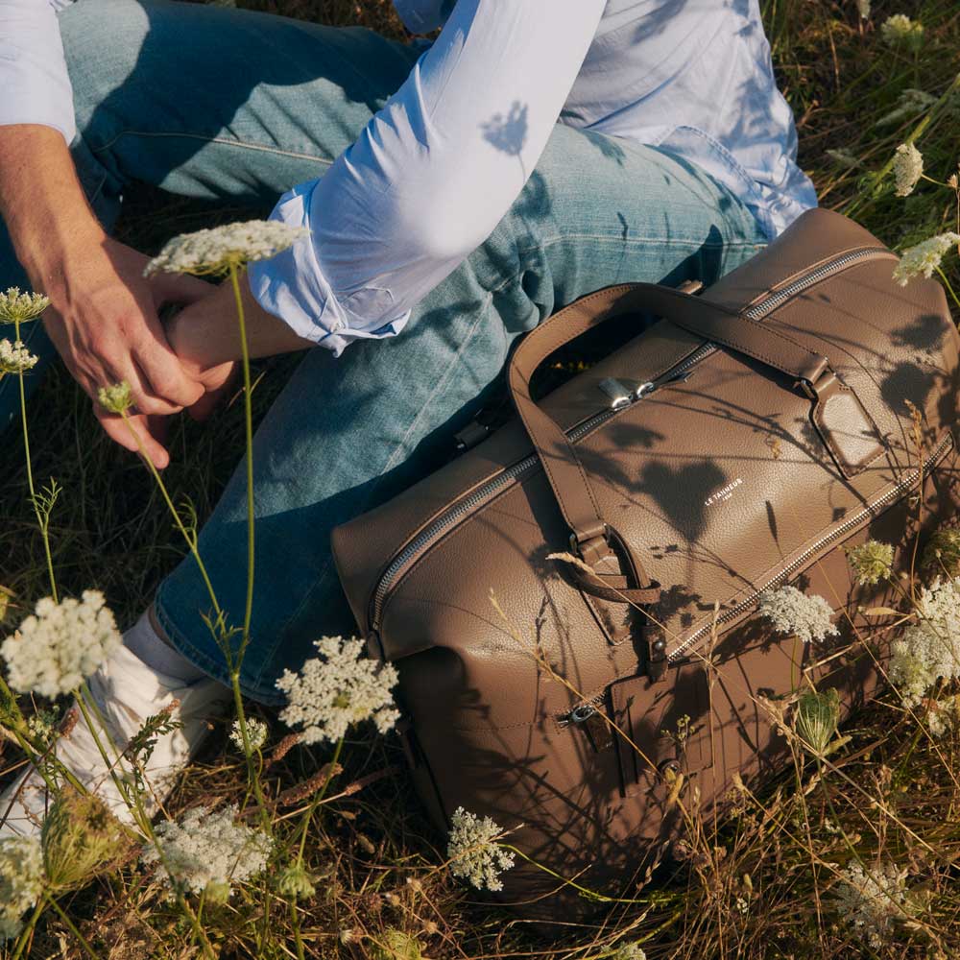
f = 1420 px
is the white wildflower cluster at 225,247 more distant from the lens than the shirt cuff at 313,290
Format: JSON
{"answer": false}

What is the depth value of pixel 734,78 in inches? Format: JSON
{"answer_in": 53.8}

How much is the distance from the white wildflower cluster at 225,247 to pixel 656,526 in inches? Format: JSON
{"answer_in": 17.3}

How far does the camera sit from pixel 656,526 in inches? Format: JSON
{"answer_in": 45.4}

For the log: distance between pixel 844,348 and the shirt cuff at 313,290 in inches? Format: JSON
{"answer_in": 17.7}

